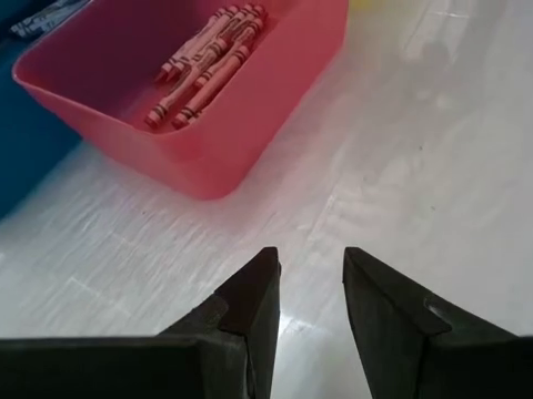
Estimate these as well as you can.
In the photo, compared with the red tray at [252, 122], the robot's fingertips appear lower.
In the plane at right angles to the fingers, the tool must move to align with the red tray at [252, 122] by 0.9 inches to the left and 1.2 inches up.
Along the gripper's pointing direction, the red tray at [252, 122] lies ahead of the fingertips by 3.8 inches.
